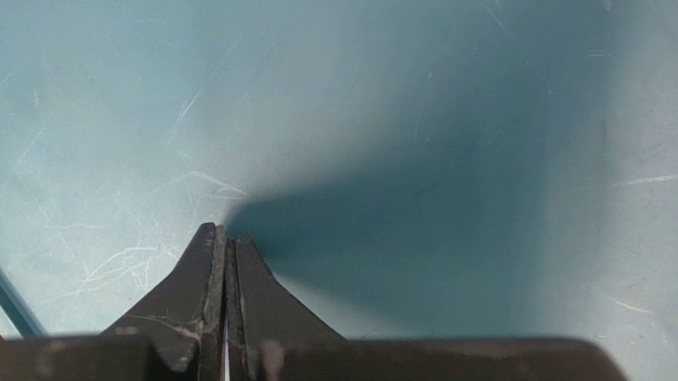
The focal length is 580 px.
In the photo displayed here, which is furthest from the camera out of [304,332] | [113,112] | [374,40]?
[113,112]

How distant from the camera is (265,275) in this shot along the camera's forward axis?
0.108 metres

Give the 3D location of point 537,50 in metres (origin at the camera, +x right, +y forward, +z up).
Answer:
(0.041, 0.131, 0.030)

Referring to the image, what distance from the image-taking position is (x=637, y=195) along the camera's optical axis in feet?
0.437

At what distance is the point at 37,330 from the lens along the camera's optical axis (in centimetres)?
18.3

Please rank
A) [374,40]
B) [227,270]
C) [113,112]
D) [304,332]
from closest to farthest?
[304,332] → [227,270] → [374,40] → [113,112]

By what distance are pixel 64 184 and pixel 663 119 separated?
15.4 cm

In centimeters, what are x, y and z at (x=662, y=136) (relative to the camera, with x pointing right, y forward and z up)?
(6.4, 12.9, 1.1)

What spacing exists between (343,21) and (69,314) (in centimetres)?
12.6

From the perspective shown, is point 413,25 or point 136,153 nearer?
point 413,25

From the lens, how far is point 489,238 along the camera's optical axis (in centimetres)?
14.4

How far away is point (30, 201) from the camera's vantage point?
0.173 metres

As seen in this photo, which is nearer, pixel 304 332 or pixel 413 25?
pixel 304 332

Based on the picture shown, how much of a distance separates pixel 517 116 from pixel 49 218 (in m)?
0.137

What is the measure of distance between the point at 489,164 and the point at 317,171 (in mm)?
41

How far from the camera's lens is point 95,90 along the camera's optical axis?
159mm

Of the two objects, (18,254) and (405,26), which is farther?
(18,254)

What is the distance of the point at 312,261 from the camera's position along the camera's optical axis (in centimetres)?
15.6

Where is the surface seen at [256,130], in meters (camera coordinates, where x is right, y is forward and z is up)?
(-0.022, 0.151, 0.016)

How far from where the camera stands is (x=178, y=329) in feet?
0.266

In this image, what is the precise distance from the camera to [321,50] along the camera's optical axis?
14.2 centimetres

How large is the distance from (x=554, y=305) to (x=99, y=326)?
13.0cm

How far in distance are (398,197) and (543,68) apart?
0.140 ft
